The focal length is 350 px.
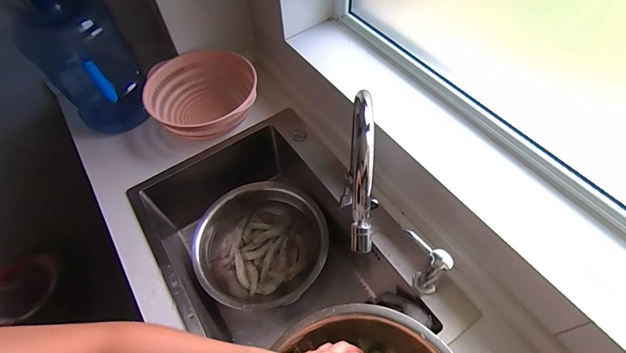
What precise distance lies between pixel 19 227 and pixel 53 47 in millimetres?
758

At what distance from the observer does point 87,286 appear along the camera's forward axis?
1300 mm

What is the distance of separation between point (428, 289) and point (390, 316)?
0.500 ft

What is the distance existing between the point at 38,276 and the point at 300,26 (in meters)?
1.262

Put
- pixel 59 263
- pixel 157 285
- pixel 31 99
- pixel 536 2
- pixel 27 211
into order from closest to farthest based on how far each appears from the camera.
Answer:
pixel 157 285, pixel 536 2, pixel 31 99, pixel 27 211, pixel 59 263

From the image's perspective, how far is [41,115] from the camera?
0.934 m

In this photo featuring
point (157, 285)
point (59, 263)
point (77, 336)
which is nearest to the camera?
point (77, 336)

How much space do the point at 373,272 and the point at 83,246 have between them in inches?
42.76

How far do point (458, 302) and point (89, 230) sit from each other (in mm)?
1268

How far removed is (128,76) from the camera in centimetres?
94.2

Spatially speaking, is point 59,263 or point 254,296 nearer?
point 254,296

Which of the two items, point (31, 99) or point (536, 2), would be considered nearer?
point (536, 2)

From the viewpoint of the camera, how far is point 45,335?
342 mm

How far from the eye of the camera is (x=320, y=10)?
0.875 metres

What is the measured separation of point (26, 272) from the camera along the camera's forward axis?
1.245m

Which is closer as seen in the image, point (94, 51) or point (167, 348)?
point (167, 348)

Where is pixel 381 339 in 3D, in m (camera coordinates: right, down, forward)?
(0.115, 0.271, 0.584)

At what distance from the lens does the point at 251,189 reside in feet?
3.028

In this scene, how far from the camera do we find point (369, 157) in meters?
0.433

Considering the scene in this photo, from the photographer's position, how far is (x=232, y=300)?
75.8cm

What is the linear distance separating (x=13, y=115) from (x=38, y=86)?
0.138m

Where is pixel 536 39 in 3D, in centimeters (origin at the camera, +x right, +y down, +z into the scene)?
(50.5, -30.9, 79.1)

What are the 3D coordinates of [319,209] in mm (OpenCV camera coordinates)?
(18, 86, 904)
